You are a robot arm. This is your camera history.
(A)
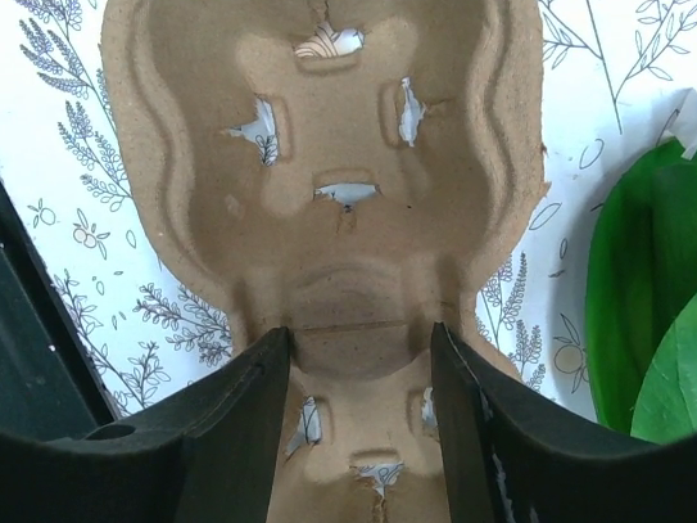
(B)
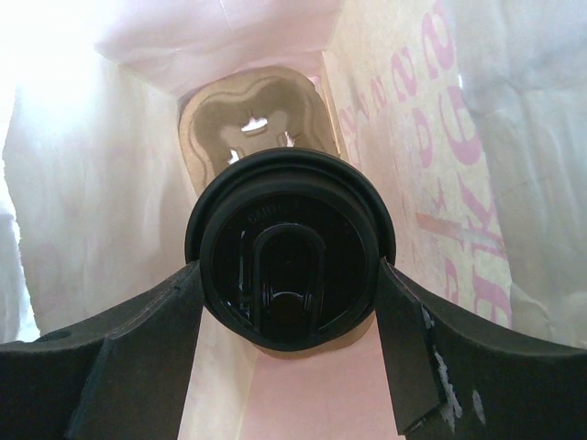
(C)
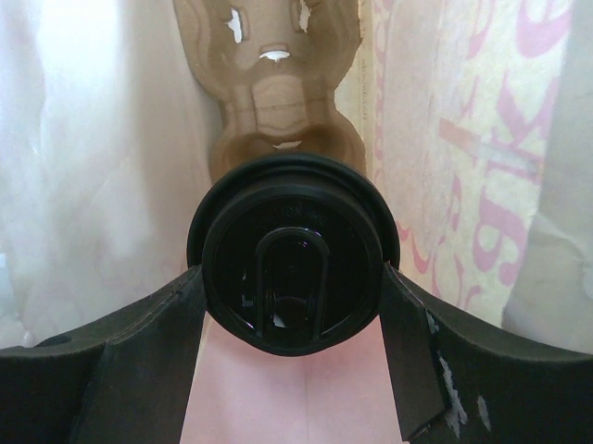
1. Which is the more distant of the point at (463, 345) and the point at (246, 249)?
point at (246, 249)
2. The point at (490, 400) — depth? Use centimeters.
6.2
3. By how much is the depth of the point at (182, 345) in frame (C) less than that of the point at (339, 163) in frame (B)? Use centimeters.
2.5
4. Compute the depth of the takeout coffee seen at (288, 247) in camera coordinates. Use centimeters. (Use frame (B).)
13.9
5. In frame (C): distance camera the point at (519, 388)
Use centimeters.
5.4
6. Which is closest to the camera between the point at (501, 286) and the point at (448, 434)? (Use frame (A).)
point at (448, 434)
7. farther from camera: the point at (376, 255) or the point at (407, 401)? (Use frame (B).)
point at (376, 255)
